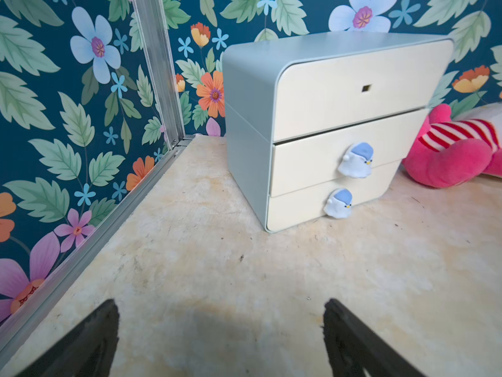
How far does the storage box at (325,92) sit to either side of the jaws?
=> Looks like 0.077 meters to the right.
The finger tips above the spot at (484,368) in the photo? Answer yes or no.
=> Yes.
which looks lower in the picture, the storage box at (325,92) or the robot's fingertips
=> The robot's fingertips are lower in the picture.
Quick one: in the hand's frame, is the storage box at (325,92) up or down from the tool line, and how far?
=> Move the gripper 0.076 meters up.
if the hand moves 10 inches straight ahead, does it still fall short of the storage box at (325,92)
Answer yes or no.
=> no
